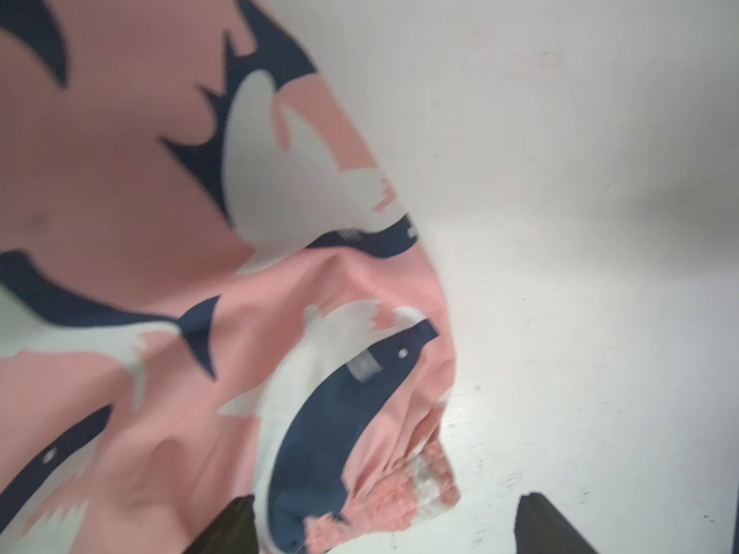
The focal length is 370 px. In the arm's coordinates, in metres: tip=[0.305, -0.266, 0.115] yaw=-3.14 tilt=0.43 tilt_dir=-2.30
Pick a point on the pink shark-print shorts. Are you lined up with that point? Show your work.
Pink shark-print shorts: pixel (159, 327)
Spot straight below the gripper: (334, 373)
Offset right in the image: about -0.078 m
Offset up in the image: about 0.028 m
Image right, in the arm's axes = (cos(yaw), sin(yaw)) = (cos(-3.14), sin(-3.14)) = (-1.000, -0.002)
Image up, in the arm's axes = (-sin(yaw), cos(yaw)) = (0.002, -1.000)
Move = offset right * image right + offset up * image up = -0.078 * (-1.000, -0.002) + 0.028 * (0.002, -1.000) = (0.078, -0.028) m
Goal = tip + move = (0.305, -0.266) + (0.078, -0.028) = (0.383, -0.294) m
Length of the move = sqrt(0.078^2 + (-0.028)^2) = 0.083 m
Lined up (within 0.02 m)? 0.083 >= 0.02, so no
